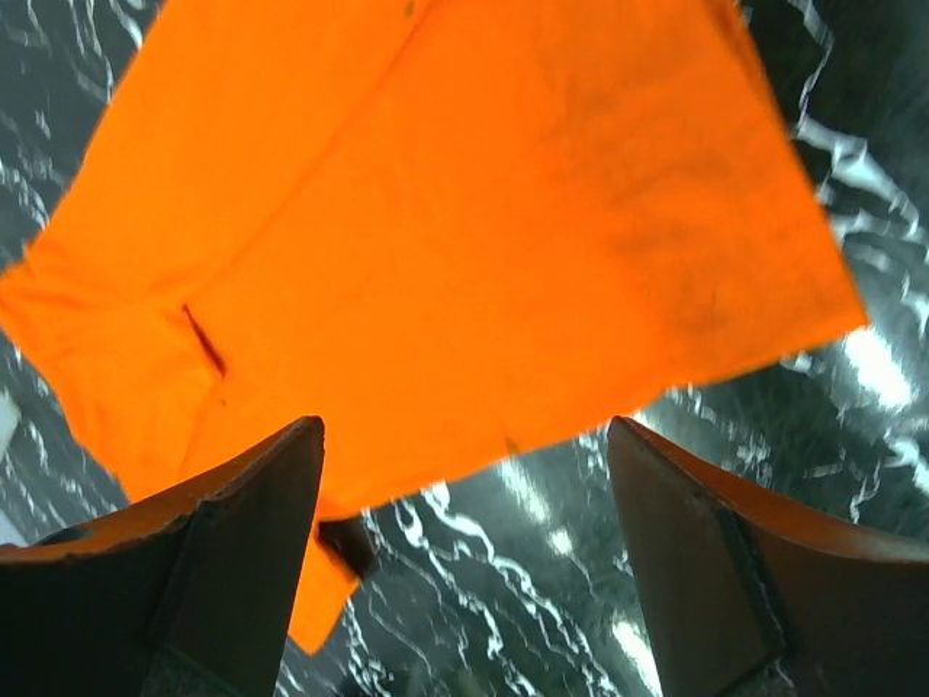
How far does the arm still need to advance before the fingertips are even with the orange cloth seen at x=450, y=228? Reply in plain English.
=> About 15.4 centimetres, forward only.
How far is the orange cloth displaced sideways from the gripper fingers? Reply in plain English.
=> Roughly 0.8 centimetres left for the orange cloth.
